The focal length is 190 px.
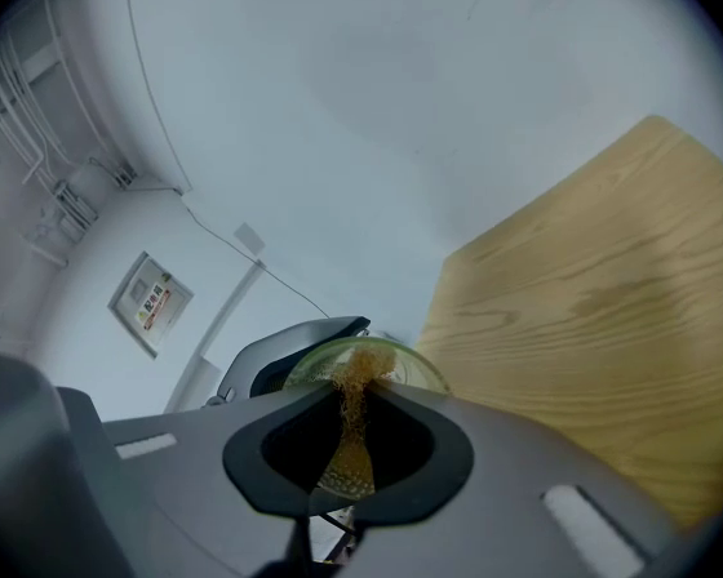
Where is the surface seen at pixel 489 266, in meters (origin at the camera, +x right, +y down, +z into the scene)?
(0.255, -0.044, 0.349)

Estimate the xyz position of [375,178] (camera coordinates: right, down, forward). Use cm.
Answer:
(3.3, -26.0, 42.2)

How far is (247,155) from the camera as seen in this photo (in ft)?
1.61

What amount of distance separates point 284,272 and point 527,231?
3.454ft

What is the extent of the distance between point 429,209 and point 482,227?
13.3 cm

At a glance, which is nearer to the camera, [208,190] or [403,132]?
[403,132]

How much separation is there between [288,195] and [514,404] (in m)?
0.74

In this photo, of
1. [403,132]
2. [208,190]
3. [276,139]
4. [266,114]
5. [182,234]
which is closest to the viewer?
[403,132]

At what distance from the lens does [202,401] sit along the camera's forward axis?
2.642 feet

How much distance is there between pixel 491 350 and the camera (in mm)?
252

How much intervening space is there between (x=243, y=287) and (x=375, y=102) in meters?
1.02

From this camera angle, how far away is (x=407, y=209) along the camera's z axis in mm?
460

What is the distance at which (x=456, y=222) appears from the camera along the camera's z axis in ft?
1.41

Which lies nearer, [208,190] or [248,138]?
[248,138]

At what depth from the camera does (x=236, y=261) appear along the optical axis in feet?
3.11

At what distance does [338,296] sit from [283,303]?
314 millimetres

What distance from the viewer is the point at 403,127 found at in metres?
0.30

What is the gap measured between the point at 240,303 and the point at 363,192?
34.36 inches

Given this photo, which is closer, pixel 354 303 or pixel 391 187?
pixel 391 187

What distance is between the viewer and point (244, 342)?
913mm

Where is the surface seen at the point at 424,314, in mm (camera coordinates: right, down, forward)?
(283, 114, 861)

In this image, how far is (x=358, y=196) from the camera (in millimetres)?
487

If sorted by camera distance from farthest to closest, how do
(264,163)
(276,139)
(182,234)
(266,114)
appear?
(182,234)
(264,163)
(276,139)
(266,114)
